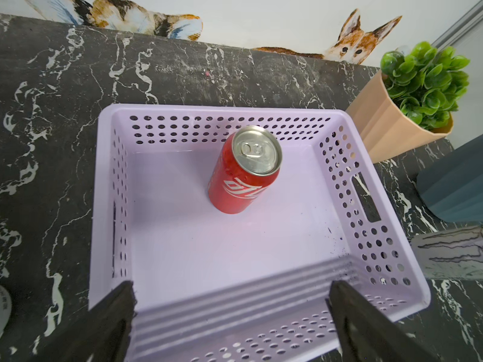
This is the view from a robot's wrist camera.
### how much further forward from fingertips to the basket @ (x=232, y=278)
Something like 11.3 centimeters.

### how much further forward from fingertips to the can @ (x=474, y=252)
Something like 11.7 centimeters.

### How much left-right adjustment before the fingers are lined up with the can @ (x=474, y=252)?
For the can @ (x=474, y=252): 28.9 centimeters right.

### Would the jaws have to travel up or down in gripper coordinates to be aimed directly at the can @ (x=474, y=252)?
The gripper should go down.

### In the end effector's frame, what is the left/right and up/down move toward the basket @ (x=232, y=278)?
Go 0.4 centimeters left and 13.6 centimeters down.

